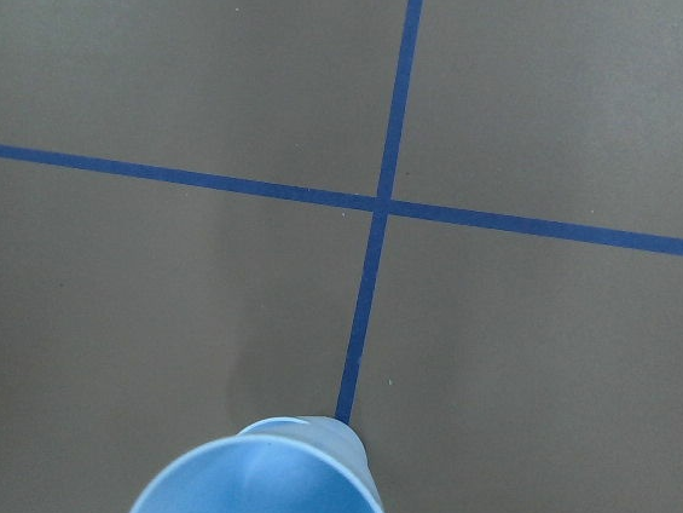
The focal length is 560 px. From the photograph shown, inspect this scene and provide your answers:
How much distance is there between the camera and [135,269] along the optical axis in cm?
39.9

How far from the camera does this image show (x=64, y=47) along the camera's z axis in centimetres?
44.1

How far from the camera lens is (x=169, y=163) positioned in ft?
1.332

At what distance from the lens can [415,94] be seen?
37.4 centimetres

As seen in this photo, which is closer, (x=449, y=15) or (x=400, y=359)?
(x=400, y=359)

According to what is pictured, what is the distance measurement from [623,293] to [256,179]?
0.245m

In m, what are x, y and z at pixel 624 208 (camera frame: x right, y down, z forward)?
(0.170, -0.029, 0.336)

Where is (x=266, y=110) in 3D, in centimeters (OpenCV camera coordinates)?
(-5.3, -10.3, 39.5)

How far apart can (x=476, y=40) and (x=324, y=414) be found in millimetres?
264

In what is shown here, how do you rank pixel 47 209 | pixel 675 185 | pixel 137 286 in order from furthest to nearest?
1. pixel 47 209
2. pixel 137 286
3. pixel 675 185

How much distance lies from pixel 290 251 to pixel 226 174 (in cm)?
7.4

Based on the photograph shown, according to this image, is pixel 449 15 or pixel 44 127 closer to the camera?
pixel 449 15

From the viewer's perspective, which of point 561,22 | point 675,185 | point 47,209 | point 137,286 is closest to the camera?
point 675,185

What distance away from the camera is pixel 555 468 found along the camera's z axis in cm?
32.3

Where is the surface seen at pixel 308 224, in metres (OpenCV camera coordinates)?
(-0.022, -0.022, 0.376)

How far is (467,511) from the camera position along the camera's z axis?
0.330 metres

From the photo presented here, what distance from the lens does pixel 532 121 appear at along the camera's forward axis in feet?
1.164

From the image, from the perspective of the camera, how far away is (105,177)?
1.364ft

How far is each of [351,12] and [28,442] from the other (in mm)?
382

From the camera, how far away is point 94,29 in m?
0.437

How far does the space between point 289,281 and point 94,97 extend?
0.701ft

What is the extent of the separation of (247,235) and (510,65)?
20.7 cm

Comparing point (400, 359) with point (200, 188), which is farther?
point (200, 188)
